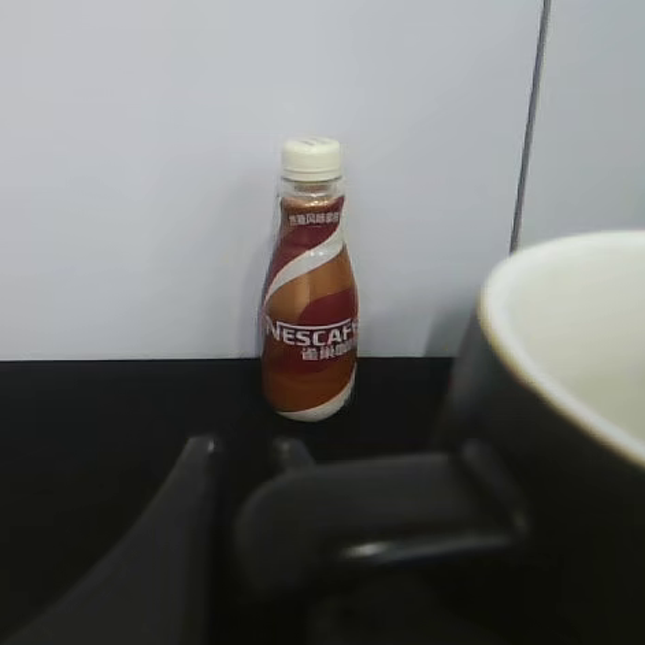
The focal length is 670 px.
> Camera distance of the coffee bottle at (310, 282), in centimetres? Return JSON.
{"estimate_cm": 36.9}
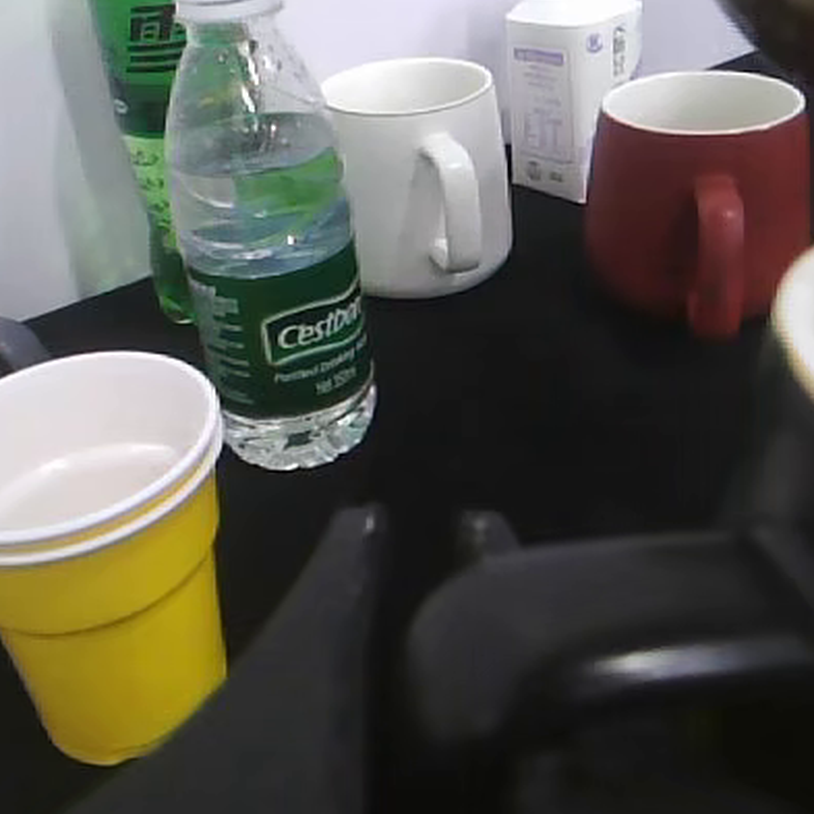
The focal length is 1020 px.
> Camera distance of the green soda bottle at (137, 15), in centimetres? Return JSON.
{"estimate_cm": 37.0}
